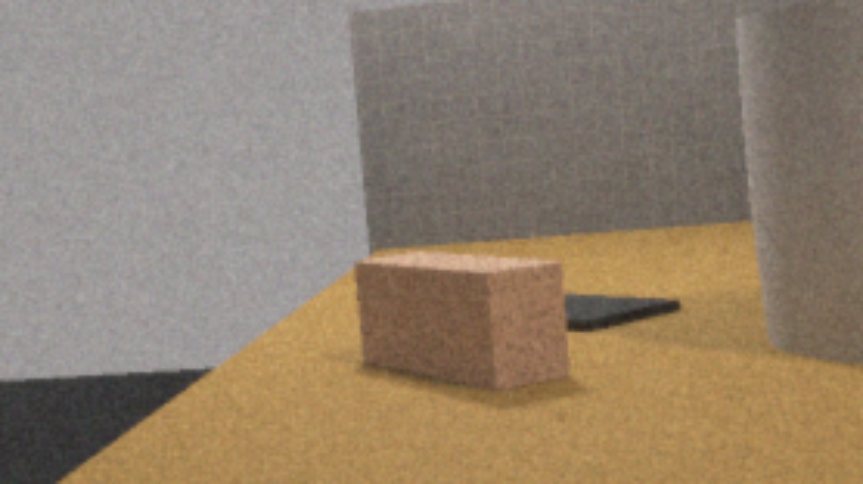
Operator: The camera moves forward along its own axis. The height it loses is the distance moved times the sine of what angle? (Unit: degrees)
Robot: 5
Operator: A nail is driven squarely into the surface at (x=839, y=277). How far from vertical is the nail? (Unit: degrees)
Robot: 86
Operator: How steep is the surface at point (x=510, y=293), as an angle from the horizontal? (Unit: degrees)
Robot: 90
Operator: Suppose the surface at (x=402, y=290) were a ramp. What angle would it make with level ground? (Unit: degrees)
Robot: 90
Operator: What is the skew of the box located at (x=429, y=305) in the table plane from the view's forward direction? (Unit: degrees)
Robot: 31
